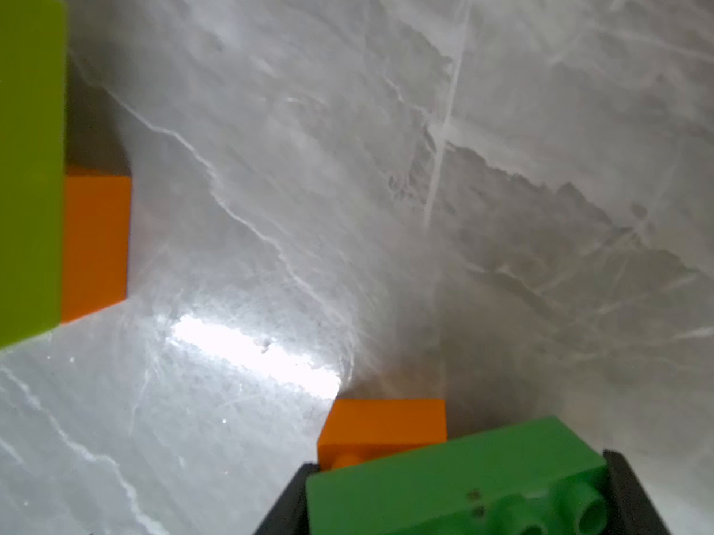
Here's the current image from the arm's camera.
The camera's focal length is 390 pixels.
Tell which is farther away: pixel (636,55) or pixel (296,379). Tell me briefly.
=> Pixel (296,379) is more distant.
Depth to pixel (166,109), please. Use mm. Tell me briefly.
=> Estimated at 106 mm.
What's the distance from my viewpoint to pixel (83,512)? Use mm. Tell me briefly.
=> About 137 mm from the camera.
